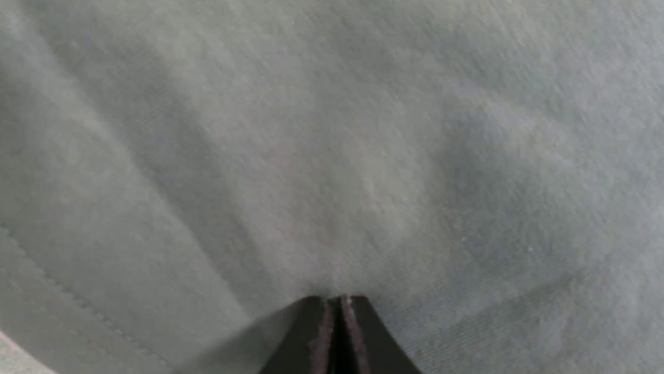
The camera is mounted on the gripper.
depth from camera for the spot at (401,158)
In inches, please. 3.9 in
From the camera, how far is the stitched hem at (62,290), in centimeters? 10.4 cm
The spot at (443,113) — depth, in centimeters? 9.8 cm
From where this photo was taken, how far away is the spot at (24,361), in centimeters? 10.9 cm
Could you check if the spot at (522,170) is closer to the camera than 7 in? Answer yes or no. yes
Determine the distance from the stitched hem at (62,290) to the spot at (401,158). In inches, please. 2.7 in
